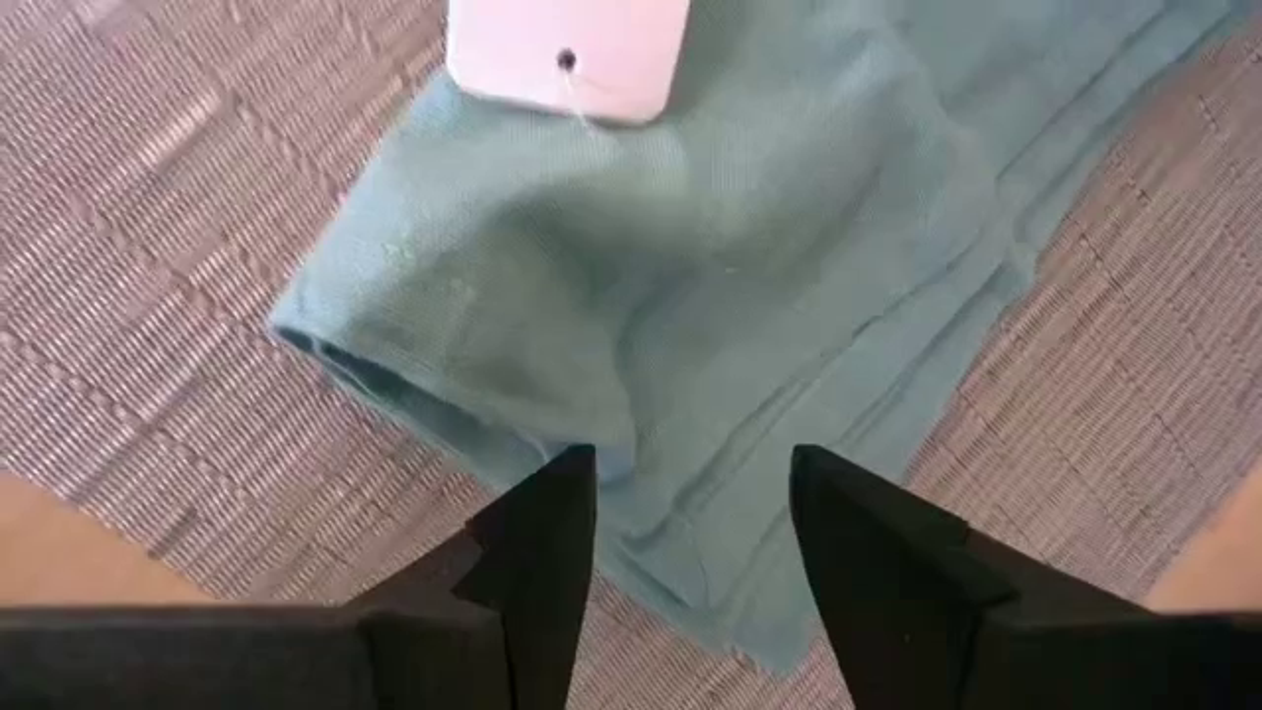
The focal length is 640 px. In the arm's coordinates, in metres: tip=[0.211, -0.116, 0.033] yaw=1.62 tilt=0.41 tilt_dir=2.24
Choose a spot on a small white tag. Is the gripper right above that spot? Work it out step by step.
Small white tag: pixel (515, 62)
Spot straight below the gripper: (632, 431)
Offset right in the picture: about -0.027 m
Offset up in the picture: about 0.070 m
Picture right, in the arm's axes = (cos(yaw), sin(yaw)) = (cos(1.62), sin(1.62)) = (-0.049, 0.999)
Picture up, in the arm's axes = (-sin(yaw), cos(yaw)) = (-0.999, -0.049)
Move = offset right * picture right + offset up * picture up = -0.027 * (-0.049, 0.999) + 0.070 * (-0.999, -0.049) = (-0.069, -0.030) m
Goal = tip + move = (0.211, -0.116) + (-0.069, -0.030) = (0.142, -0.146) m
Distance to move = sqrt((-0.069)^2 + (-0.030)^2) = 0.075 m
Lined up (within 0.02 m)? 0.075 >= 0.02, so no
